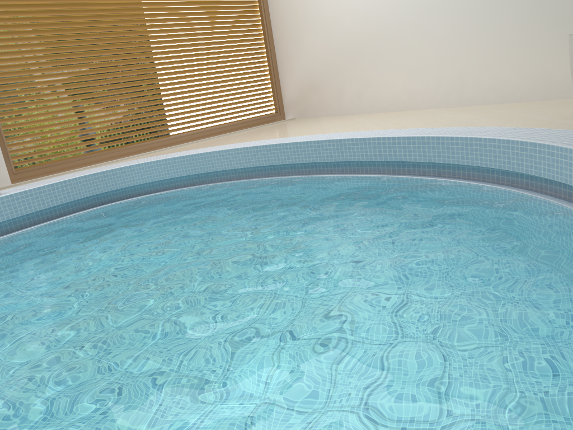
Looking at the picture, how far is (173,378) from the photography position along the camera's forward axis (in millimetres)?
1676

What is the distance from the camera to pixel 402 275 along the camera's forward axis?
2193 mm

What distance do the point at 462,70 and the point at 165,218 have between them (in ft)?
13.1

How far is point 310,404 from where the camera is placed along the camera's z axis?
4.71 ft

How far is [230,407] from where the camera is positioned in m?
1.48

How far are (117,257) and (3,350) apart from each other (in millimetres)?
1079

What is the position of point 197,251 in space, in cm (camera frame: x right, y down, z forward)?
(-53, 22, 297)

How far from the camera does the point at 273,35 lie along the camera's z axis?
307 inches

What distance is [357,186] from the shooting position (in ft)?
13.0

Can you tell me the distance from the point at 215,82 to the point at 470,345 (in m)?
6.52

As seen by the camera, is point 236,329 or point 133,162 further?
point 133,162

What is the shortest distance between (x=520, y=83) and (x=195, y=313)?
4812mm

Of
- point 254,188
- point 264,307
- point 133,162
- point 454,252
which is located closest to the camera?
point 264,307

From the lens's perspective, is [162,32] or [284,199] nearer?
[284,199]

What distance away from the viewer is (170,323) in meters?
2.09

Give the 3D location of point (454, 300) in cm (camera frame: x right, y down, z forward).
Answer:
(64, 33, 190)

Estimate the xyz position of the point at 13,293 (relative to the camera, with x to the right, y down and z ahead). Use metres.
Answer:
(-1.52, 0.43, 2.76)

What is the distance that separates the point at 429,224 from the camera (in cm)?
280

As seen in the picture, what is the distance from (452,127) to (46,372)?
3.26 meters

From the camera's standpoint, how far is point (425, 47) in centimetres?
609

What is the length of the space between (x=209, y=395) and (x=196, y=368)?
0.18 m

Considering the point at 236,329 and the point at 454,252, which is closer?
the point at 236,329

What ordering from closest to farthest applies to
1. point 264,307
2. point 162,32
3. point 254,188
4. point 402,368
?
point 402,368, point 264,307, point 254,188, point 162,32
